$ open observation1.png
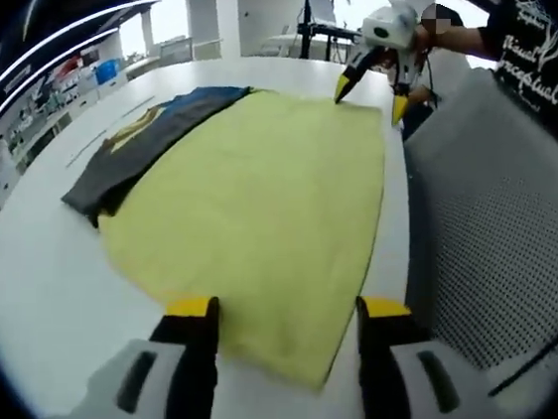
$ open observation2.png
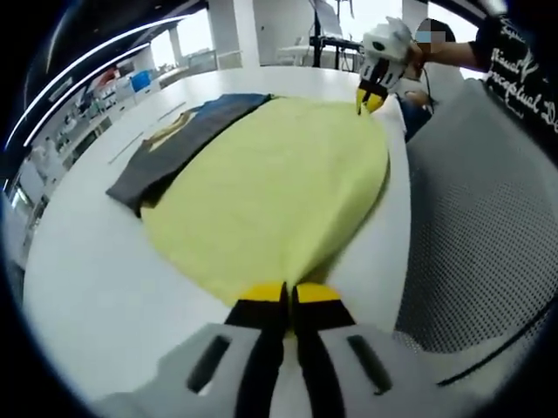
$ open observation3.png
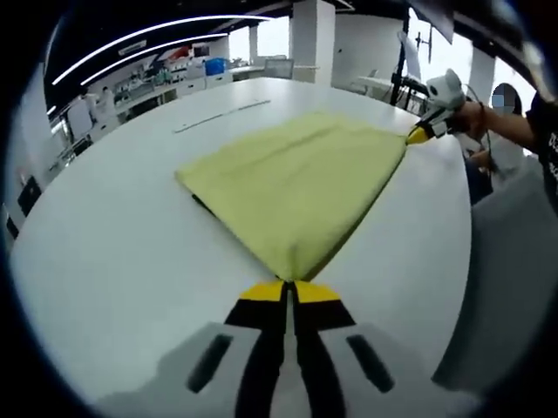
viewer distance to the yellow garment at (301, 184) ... 8 inches
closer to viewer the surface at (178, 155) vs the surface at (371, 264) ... The surface at (371, 264)
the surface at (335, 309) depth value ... 3 inches
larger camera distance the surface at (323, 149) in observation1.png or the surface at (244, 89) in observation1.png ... The surface at (244, 89) in observation1.png
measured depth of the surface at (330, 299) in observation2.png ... 3 inches
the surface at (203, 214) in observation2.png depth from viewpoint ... 7 inches
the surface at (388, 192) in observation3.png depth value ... 8 inches
